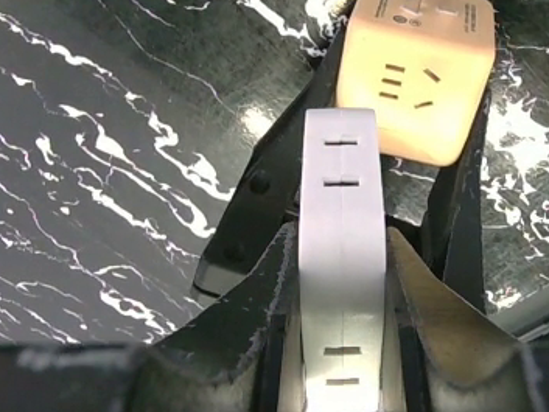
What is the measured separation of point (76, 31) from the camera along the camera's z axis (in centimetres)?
33.7

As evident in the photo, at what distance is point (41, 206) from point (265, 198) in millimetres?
265

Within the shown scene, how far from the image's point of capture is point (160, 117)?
0.359 m

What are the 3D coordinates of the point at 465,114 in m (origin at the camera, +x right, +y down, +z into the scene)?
(0.075, -0.036, 0.231)

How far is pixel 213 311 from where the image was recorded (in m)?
0.095

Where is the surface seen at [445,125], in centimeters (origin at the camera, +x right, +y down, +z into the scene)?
(6.8, -3.2, 23.6)

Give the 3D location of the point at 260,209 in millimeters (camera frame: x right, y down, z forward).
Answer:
(-5, 1, 232)

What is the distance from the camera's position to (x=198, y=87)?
33.7 centimetres

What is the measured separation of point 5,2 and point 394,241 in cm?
29.6

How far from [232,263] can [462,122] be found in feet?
0.343

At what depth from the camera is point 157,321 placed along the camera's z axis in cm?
49.9

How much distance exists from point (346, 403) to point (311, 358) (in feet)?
0.049

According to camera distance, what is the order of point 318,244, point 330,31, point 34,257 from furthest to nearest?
point 34,257 → point 330,31 → point 318,244

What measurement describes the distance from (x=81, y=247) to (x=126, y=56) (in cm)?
18.0

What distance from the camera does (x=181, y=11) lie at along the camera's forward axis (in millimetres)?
308

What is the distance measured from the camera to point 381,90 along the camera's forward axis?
0.234 m

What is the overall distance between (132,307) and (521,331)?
291 mm

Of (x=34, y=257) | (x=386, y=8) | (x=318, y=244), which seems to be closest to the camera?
(x=318, y=244)

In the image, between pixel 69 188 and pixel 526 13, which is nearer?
pixel 526 13

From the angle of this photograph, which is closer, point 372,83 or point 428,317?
point 428,317

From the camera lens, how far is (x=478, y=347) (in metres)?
0.075

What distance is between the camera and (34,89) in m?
0.375

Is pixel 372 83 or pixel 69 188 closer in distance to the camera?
pixel 372 83
